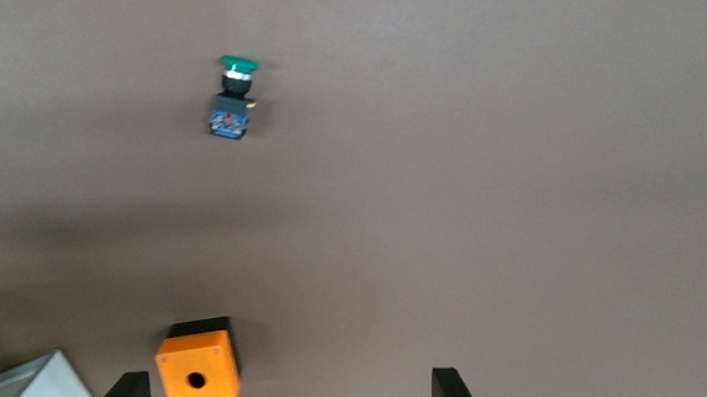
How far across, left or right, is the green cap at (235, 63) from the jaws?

My estimate is 72 millimeters to the left.

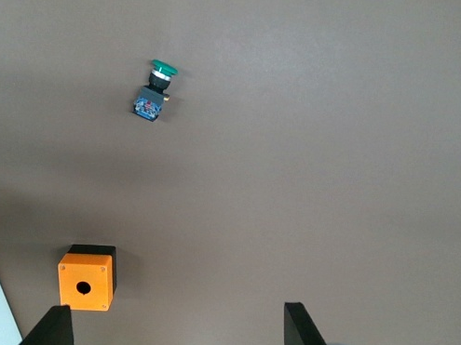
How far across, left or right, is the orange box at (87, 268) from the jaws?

My estimate is 155 millimeters to the left.

